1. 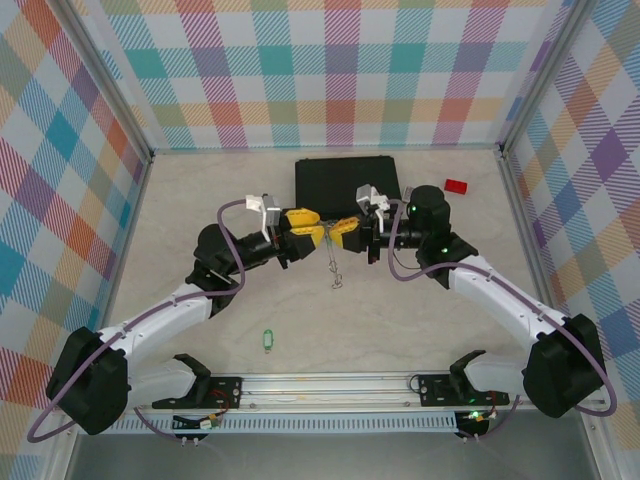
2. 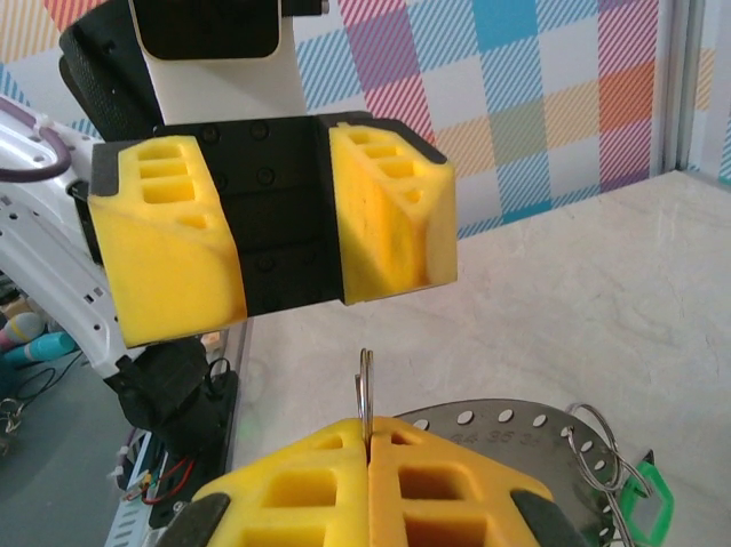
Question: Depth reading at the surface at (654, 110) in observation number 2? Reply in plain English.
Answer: Roughly 71.9cm from the viewpoint.

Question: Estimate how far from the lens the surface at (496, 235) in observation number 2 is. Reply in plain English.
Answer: Maybe 69.7cm.

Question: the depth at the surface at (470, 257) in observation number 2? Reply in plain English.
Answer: 66.8cm or so.

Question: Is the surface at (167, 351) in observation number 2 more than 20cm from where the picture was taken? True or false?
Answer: True

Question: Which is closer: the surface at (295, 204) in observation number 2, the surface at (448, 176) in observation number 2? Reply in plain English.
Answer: The surface at (448, 176) in observation number 2 is closer to the camera.

